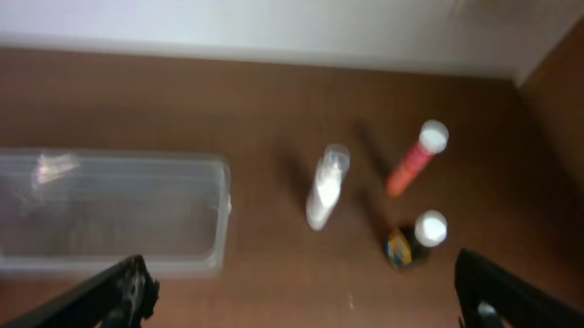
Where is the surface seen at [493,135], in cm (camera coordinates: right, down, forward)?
(38.9, -5.3, 56.1)

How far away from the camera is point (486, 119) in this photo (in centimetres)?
58.0

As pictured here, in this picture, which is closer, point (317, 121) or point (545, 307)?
point (545, 307)

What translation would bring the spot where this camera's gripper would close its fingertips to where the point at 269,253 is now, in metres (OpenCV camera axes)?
(-0.027, 0.091, 0.317)

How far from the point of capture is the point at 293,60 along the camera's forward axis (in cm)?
61.5

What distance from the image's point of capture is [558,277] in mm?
432

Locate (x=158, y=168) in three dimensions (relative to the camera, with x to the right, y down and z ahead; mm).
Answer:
(-170, 7, 384)

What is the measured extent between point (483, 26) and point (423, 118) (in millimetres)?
217

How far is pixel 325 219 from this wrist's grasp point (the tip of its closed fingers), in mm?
324

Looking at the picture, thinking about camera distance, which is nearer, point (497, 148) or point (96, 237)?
point (96, 237)

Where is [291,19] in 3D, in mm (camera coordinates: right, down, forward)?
(4, -276, 567)

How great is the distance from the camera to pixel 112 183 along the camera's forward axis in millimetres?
422

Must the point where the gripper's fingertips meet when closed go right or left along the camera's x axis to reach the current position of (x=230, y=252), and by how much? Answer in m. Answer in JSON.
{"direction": "left", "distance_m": 0.081}

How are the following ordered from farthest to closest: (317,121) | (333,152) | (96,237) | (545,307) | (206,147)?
(317,121) > (206,147) > (96,237) > (333,152) > (545,307)

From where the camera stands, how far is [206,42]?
608mm

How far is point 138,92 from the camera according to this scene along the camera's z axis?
1.759ft

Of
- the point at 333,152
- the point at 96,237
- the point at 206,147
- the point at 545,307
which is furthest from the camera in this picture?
the point at 206,147

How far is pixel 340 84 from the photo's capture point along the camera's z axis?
23.29 inches

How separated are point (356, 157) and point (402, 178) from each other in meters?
0.09

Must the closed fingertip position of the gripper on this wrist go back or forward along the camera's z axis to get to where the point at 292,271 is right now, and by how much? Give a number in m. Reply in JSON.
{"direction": "forward", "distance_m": 0.308}

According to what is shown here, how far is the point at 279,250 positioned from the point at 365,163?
20.6 cm

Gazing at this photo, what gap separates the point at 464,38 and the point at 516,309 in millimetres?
673

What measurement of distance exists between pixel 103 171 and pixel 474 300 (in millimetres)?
434

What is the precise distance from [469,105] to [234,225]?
0.52 meters

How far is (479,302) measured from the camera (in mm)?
79

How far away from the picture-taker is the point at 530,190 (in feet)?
1.65

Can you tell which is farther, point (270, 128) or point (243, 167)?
point (270, 128)
